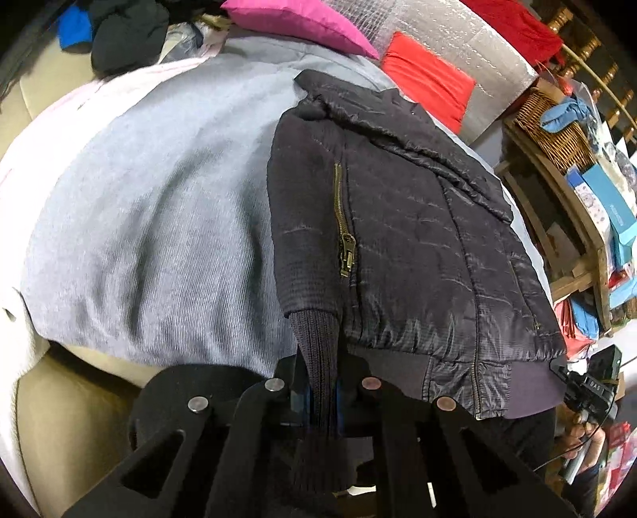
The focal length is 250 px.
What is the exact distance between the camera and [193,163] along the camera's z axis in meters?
0.20

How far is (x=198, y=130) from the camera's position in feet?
0.74

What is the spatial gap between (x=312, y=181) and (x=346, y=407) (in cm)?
15.9

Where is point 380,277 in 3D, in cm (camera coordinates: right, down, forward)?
(4.7, 0.4, 18.1)

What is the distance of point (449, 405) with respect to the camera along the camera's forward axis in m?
0.06

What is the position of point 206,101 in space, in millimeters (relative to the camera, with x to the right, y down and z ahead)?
(-157, -238, 254)

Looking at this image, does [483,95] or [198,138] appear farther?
[483,95]

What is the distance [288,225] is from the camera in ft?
0.46

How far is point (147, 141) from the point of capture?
195 mm

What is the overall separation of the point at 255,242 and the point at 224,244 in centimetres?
2.3

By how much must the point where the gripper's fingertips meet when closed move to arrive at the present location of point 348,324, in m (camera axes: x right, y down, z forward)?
(0.018, -0.003, 0.016)

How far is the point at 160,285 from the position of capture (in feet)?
0.46

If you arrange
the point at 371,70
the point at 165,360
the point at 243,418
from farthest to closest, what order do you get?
the point at 371,70 → the point at 165,360 → the point at 243,418

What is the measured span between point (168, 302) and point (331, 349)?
0.361 feet

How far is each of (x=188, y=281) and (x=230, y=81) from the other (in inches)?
14.27

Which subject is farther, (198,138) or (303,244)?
(198,138)

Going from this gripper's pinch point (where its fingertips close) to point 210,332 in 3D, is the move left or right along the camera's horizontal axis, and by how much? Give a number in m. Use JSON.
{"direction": "left", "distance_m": 0.067}

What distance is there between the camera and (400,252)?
0.21 metres

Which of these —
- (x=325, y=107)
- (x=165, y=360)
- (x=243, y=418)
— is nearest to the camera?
(x=243, y=418)

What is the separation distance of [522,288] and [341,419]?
0.41m

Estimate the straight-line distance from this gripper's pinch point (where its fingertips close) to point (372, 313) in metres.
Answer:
0.05

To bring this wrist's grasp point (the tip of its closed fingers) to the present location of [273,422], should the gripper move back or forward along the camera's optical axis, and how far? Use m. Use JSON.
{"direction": "back", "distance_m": 0.063}

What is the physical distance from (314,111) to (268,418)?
1.043 ft

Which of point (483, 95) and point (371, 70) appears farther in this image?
point (483, 95)

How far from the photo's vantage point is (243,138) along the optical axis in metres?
0.24

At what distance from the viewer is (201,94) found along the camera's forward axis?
25.9 cm

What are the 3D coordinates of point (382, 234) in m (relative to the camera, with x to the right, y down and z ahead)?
(0.056, -0.034, 0.211)
